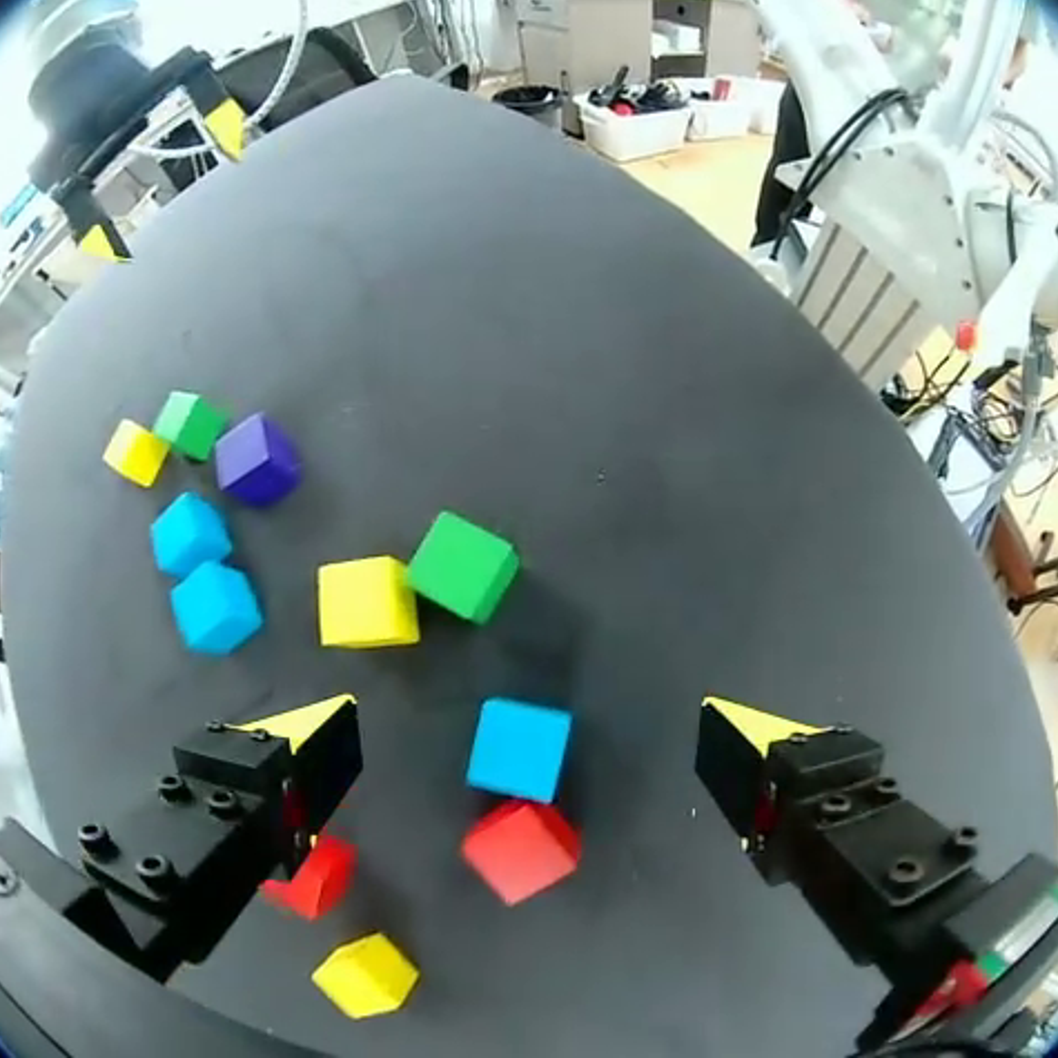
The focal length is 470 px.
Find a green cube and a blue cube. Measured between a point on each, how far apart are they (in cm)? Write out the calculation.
Green cube: pixel (464, 566), depth ≈ 16.5 cm
Blue cube: pixel (517, 756), depth ≈ 14.5 cm
Offset in the image plane ≈ 6.6 cm
Depth offset = 16.5 − 14.5 = 2.0 cm
Distance = √(offset in the image plane² + depth offset²) = √(6.6² + 2.0²) = 6.9 cm
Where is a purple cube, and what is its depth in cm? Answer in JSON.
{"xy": [255, 457], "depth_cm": 18.9}
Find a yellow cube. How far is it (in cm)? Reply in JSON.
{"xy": [364, 595], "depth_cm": 16.6}
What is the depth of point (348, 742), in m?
0.097
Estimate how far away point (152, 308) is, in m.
0.295
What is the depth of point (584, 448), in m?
0.206
